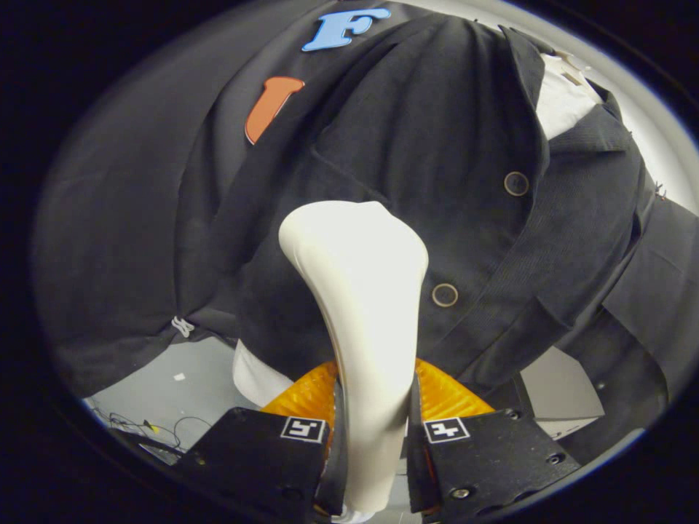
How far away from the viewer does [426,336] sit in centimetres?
18.3

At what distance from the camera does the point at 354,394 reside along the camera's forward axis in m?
0.10

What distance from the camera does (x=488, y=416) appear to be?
2.17 inches

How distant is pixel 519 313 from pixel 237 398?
1.17 metres

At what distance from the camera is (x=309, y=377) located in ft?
0.35

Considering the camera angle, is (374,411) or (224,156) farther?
(224,156)

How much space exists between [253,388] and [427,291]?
0.28 metres

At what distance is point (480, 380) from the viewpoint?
0.20 meters

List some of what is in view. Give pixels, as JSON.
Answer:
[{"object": "grey floor", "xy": [179, 389]}, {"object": "dark button-up jacket", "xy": [462, 138]}, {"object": "white hem", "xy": [258, 378]}, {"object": "white shirt", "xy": [560, 98]}, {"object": "pale wall", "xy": [673, 161]}, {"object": "black booth cloth", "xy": [127, 217]}]

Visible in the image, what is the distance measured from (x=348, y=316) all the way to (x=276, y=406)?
61mm

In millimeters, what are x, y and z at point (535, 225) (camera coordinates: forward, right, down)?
(144, 149, -36)

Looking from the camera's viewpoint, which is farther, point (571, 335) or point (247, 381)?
point (571, 335)

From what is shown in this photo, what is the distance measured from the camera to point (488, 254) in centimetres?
15.5

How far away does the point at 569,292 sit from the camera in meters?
0.15

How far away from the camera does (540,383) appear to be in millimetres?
235

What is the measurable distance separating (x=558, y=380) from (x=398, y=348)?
478 mm

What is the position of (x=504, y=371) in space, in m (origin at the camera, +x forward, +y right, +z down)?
(0.195, 0.172, 0.146)

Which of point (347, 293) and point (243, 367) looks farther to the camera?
point (243, 367)
